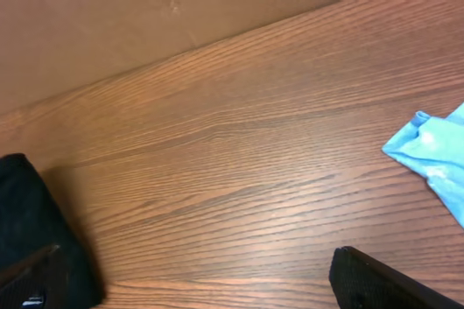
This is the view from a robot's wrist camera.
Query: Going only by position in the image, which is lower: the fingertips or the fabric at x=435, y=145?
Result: In the image, the fingertips appear lower than the fabric at x=435, y=145.
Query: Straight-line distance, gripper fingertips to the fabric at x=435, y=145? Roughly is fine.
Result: The fabric at x=435, y=145 is 35 cm away.
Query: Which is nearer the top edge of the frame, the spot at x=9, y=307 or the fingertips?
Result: The fingertips are nearer the top of the frame than the spot at x=9, y=307.
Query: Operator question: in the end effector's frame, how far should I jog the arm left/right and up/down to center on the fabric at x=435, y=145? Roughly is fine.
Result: Move the gripper 26 cm right and 5 cm down.
